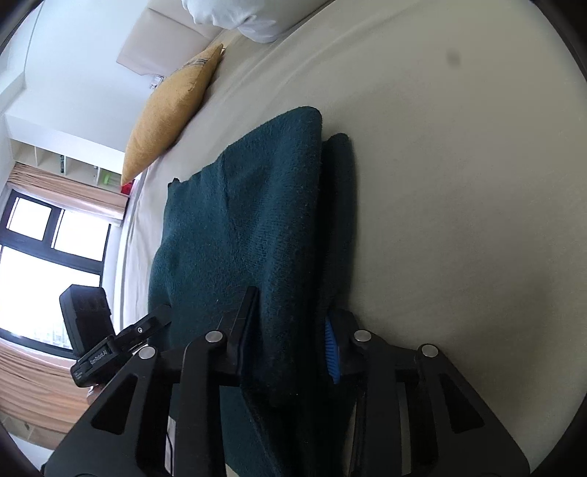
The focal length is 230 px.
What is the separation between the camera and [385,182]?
127mm

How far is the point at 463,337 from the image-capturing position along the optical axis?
0.077 metres

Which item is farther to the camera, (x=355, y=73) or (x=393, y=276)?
(x=355, y=73)

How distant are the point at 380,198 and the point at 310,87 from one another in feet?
0.491

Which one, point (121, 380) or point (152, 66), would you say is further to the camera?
point (152, 66)

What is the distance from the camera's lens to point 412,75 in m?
0.118

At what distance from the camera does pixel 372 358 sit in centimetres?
6.9

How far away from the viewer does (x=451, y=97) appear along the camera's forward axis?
0.318 feet

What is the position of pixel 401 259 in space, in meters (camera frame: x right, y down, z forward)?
(0.061, 0.012, 0.111)

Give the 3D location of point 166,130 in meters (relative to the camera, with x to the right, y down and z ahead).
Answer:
(-0.282, -0.246, 0.426)

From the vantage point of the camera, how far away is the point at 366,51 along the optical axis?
0.493ft

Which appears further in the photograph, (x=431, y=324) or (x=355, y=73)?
(x=355, y=73)

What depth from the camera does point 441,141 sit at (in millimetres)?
103

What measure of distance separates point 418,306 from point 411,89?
0.143 meters

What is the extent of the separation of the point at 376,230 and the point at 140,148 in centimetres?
62.6

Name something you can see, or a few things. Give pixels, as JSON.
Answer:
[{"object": "window", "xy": [44, 235]}]

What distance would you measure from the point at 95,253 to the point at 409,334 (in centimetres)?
309.7

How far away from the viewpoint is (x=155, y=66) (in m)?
1.224
